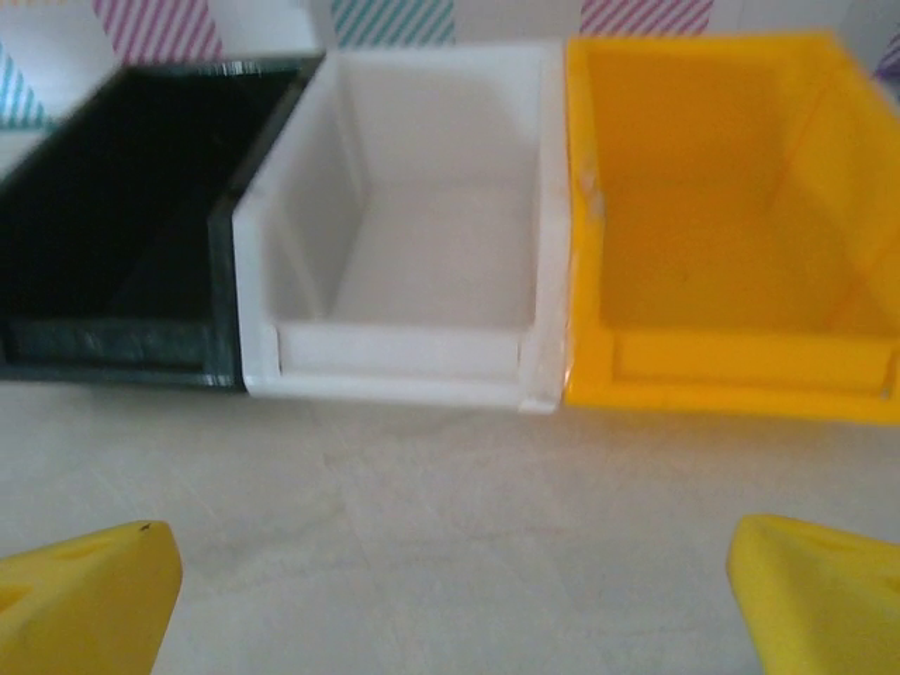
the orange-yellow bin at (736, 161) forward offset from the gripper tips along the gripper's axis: 24.0 centimetres
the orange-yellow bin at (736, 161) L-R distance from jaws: 15.5 centimetres to the right
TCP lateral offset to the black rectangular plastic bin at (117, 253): 17.6 centimetres to the left
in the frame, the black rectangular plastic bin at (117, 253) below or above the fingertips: above
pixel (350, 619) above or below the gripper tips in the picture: below
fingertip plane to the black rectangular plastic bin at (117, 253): 21.3 centimetres
